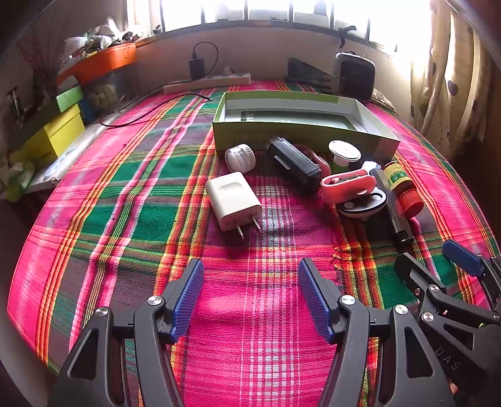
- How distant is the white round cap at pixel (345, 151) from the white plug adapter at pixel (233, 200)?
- Approximately 117mm
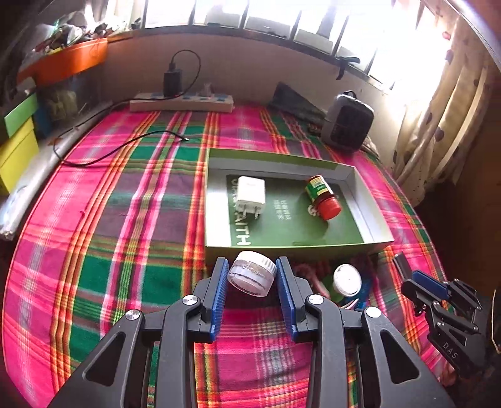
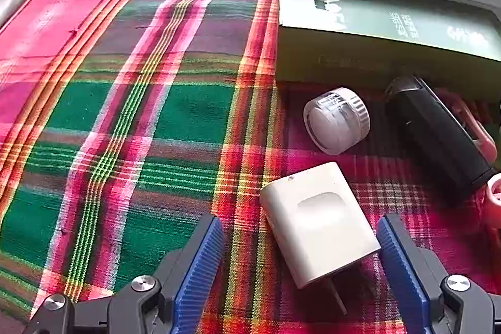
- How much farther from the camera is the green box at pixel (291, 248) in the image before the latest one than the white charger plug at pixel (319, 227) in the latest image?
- 56mm
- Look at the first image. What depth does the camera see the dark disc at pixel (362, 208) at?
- Approximately 132mm
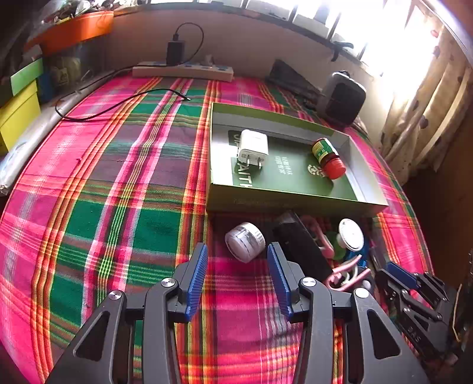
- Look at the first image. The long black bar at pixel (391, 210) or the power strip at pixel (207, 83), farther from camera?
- The power strip
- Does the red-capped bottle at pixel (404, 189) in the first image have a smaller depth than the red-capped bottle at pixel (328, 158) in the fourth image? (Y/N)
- Y
